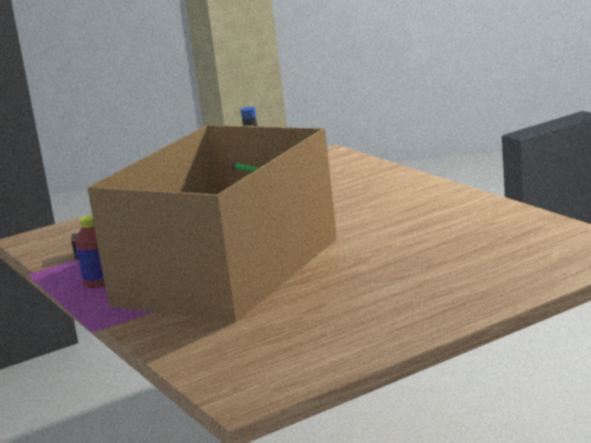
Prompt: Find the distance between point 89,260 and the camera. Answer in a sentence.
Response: That's 6.7 feet.

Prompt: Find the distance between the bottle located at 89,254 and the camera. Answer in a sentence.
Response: That's 6.6 feet.

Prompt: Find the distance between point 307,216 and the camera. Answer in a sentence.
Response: That's 6.7 feet.

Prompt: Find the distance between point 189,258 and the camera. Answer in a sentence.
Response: That's 6.0 feet.

